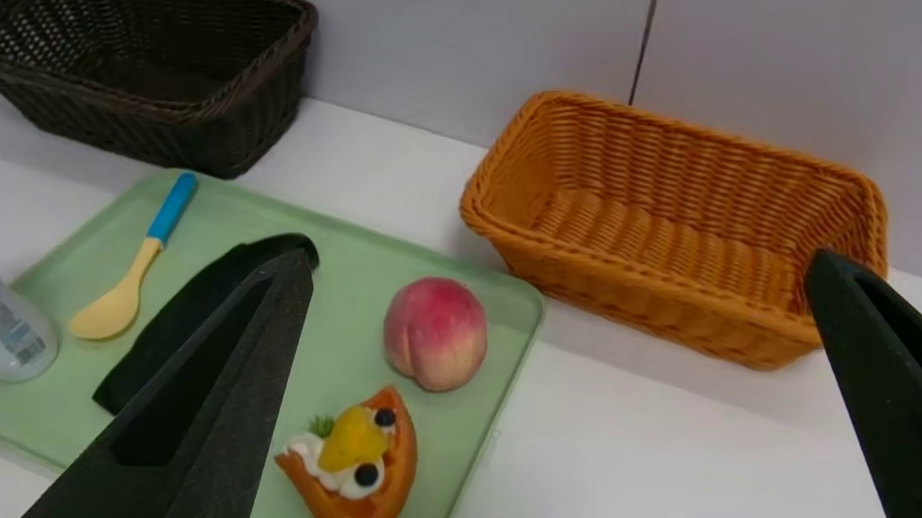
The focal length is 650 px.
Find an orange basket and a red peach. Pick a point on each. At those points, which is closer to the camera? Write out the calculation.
Orange basket: at (656, 217), depth ≈ 57.3 cm
Red peach: at (436, 320), depth ≈ 40.5 cm
Comparison: 40.5 < 57.3
Closer: red peach
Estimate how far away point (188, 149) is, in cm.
53.5
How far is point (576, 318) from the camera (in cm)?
50.4
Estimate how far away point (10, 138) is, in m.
0.608
